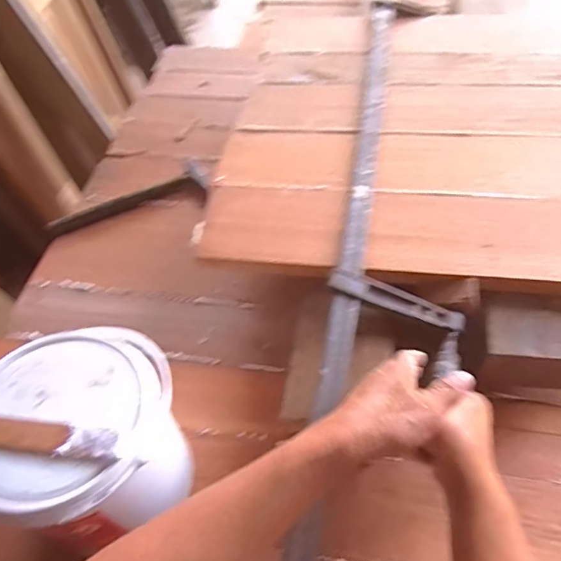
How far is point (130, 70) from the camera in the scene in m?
2.45

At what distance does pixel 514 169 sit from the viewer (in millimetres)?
711

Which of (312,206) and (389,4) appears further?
(389,4)

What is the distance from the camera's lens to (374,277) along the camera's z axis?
0.60 m

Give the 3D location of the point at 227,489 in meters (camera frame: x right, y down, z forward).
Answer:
(-0.040, 0.158, 0.359)

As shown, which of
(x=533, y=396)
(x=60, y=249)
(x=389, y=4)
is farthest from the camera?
(x=389, y=4)

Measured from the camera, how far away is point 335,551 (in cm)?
51.8

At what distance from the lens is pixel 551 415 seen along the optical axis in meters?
0.62

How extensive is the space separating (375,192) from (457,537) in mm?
446

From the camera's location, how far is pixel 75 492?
1.271 ft

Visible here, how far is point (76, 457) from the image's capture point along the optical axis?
1.319ft

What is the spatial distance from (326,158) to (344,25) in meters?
0.38

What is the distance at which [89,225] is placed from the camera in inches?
34.21

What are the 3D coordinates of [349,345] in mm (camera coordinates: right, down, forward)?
(77, 73, 539)

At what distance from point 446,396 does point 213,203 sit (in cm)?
42.5

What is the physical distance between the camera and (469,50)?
35.49 inches

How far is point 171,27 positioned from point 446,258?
7.684 feet

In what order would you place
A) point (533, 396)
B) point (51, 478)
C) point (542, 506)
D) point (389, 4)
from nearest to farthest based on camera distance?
point (51, 478), point (542, 506), point (533, 396), point (389, 4)

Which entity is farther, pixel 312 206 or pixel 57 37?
pixel 57 37

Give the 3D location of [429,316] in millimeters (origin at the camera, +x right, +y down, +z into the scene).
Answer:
(178, 43, 582)

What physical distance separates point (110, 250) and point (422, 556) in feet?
2.28

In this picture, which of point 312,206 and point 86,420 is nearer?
point 86,420

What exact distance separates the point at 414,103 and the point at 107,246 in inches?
22.73
